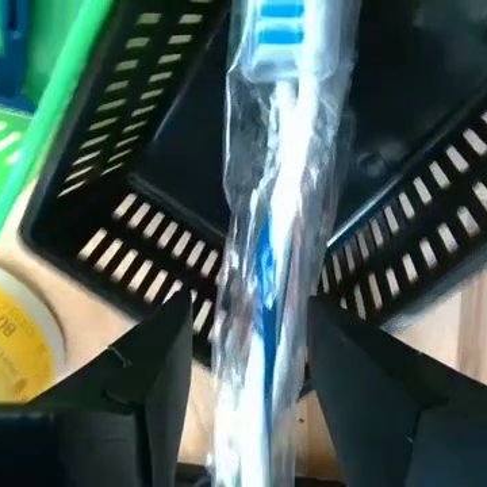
> The gripper should point straight at the black basket at [452, 203]. How far must it move in each in-plane direction in cm?
Approximately 5.9 centimeters to the right and 2.5 centimeters up.
> Looking down the gripper's axis, how far ahead of the tips is the black basket at [452, 203] in cm?
2.5 centimeters.
